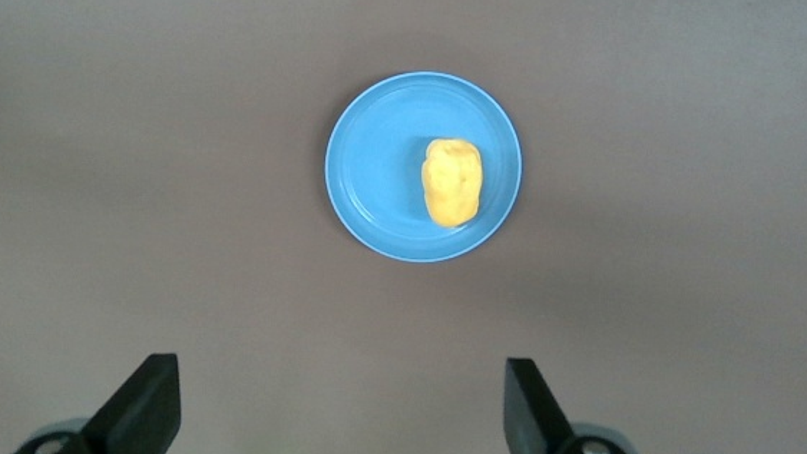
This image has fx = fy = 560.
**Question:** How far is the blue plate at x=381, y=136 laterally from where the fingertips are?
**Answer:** Right 0.5 in.

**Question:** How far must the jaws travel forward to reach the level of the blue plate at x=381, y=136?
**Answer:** Approximately 16.3 in.

